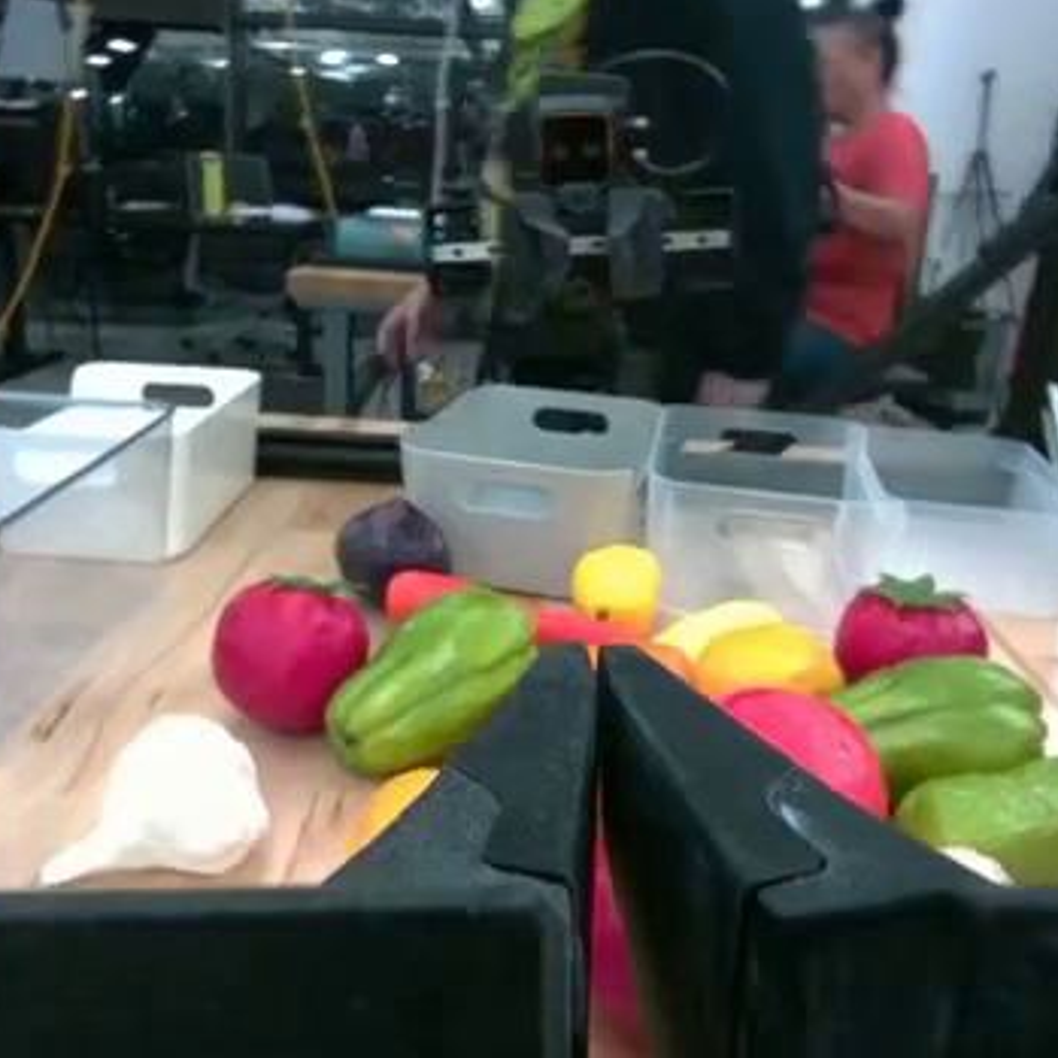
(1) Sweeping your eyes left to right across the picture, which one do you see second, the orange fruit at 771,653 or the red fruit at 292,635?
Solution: the orange fruit
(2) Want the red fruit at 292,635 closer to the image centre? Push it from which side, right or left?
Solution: left
